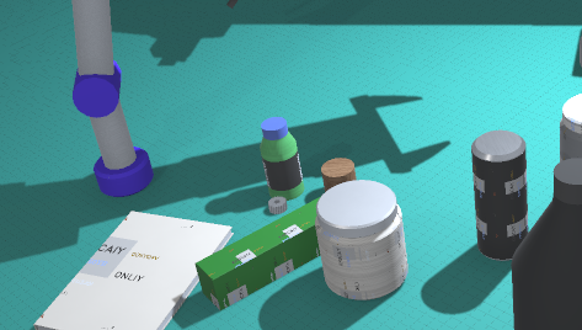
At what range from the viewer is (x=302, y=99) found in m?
1.420

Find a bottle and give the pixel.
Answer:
(281,159)

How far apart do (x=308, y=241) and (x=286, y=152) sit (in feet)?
0.425

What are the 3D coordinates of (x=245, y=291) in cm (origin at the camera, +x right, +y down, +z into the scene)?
(-4.9, 13.5, 108.7)

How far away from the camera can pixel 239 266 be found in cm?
106.8

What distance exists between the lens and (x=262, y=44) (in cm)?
157.5

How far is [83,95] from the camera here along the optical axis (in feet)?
3.964

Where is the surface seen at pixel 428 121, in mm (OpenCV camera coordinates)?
(177, -56, 1322)

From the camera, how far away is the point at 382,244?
101.6cm

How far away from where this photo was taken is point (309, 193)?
1.230 m

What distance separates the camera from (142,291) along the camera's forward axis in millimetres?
1111

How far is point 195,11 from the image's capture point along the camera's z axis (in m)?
1.715
